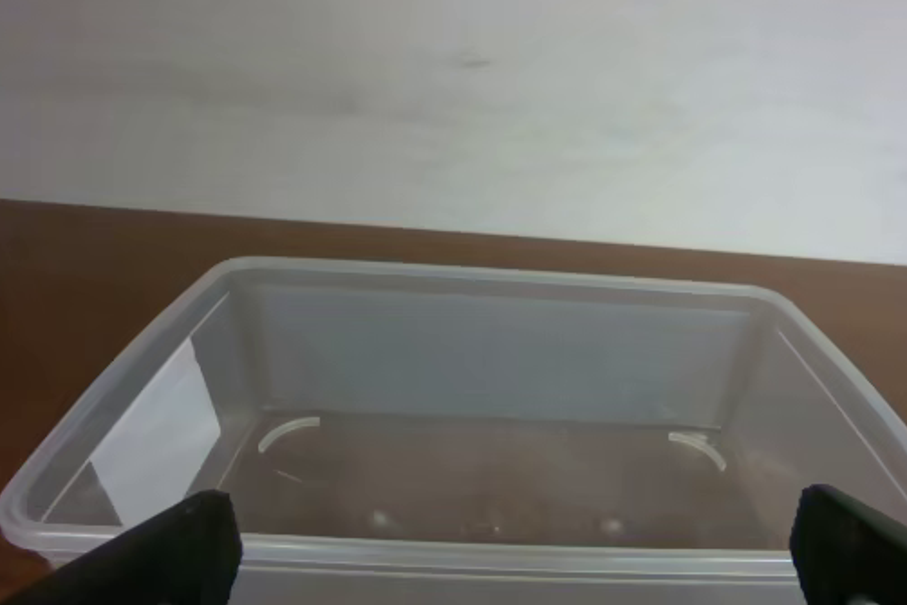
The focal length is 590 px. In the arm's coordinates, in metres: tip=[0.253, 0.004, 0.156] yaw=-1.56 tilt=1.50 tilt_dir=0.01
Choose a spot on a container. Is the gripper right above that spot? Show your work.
Container: at (512, 448)
Spot straight below the gripper: below the image
Error right in the image ≈ 0.010 m
Error up in the image ≈ 0.202 m
Image right, in the arm's axes = (cos(yaw), sin(yaw)) = (cos(-1.56), sin(-1.56)) = (0.011, -1.000)
Image up, in the arm's axes = (-sin(yaw), cos(yaw)) = (1.000, 0.011)
Move = error right × image right + error up × image up = 0.010 × (0.011, -1.000) + 0.202 × (1.000, 0.011) = (0.202, -0.008) m
Target = tip + move = (0.253, 0.004) + (0.202, -0.008) = (0.455, -0.004) m
Distance to move = √(0.202² + (-0.008)²) = 0.202 m
Lined up (within 0.02 m)? 0.202 ≥ 0.02, so no
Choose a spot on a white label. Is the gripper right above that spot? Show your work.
White label: at (147, 457)
Spot straight below the gripper: below the image
Error right in the image ≈ -0.142 m
Error up in the image ≈ 0.108 m
Image right, in the arm's axes = (cos(yaw), sin(yaw)) = (cos(-1.56), sin(-1.56)) = (0.011, -1.000)
Image up, in the arm's axes = (-sin(yaw), cos(yaw)) = (1.000, 0.011)
Move = error right × image right + error up × image up = -0.142 × (0.011, -1.000) + 0.108 × (1.000, 0.011) = (0.106, 0.143) m
Target = tip + move = (0.253, 0.004) + (0.106, 0.143) = (0.359, 0.147) m
Distance to move = √(0.106² + 0.143²) = 0.178 m
Lined up (within 0.02 m)? 0.178 ≥ 0.02, so no
